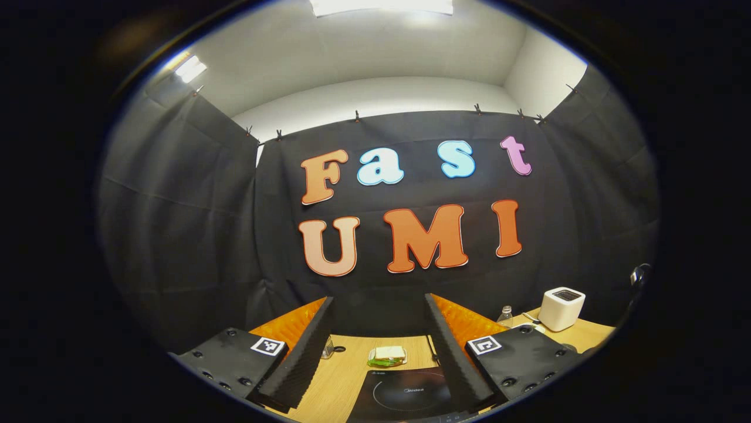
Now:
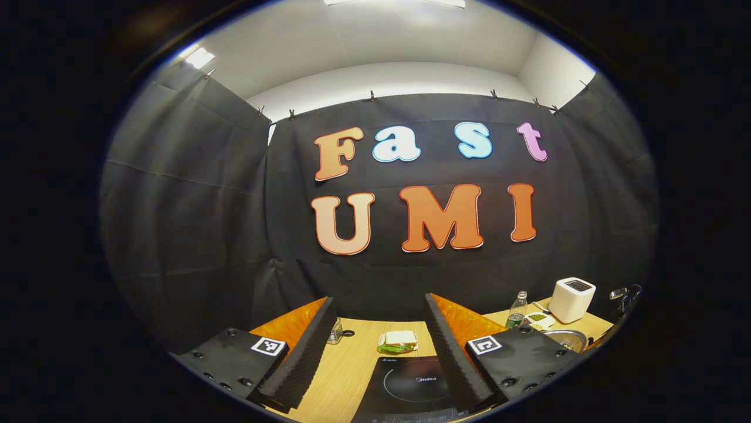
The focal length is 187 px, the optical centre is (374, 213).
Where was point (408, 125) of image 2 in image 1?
[391, 146]
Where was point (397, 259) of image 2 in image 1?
[384, 280]
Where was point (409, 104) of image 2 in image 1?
[394, 124]
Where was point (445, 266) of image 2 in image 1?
[431, 284]
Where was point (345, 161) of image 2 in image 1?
[331, 185]
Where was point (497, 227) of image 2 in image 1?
[481, 244]
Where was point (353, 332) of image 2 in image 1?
[344, 348]
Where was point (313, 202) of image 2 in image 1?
[300, 225]
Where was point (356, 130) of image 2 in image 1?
[341, 152]
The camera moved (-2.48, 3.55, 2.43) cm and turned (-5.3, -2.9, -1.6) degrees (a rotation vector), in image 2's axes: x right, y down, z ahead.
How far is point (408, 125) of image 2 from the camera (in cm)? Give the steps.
Match in image 1: (391, 146)
Lens distortion: too large to triangulate
Depth by eye ≈ 83.9 cm
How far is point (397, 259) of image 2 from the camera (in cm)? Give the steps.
Match in image 1: (384, 280)
Lens distortion: too large to triangulate
Depth by eye ≈ 78.5 cm
